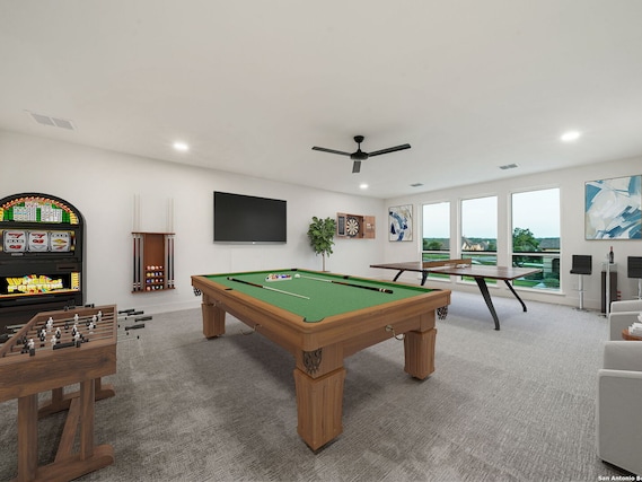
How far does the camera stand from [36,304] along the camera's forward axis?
11.5ft

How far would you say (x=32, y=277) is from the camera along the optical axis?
351cm

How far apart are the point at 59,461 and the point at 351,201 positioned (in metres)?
7.24

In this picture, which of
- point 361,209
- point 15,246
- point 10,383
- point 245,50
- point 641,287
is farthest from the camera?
point 361,209

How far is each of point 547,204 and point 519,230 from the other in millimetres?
724

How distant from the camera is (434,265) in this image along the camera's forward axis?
16.9ft

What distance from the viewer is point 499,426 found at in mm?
1699

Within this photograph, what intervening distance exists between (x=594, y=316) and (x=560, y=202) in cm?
221

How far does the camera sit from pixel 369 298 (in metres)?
2.16

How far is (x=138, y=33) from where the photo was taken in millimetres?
1973

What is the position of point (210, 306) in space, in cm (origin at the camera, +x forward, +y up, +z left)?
(343, -81, 135)

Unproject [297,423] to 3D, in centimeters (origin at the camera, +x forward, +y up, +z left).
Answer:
(178, -119, 15)

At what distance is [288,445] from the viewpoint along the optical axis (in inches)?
63.5

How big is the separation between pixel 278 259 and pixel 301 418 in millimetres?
4917

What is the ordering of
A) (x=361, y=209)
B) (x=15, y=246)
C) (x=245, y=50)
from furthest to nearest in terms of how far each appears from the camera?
(x=361, y=209), (x=15, y=246), (x=245, y=50)

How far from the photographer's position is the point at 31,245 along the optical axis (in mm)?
3514

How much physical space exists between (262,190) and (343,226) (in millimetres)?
2590

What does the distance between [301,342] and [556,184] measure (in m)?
6.33

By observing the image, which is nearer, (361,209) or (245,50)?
(245,50)

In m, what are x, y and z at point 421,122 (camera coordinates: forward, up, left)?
(3.24, 1.45, -1.24)

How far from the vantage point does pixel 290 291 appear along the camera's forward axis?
2.55m

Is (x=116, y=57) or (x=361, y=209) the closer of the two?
(x=116, y=57)

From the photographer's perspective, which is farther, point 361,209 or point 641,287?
point 361,209
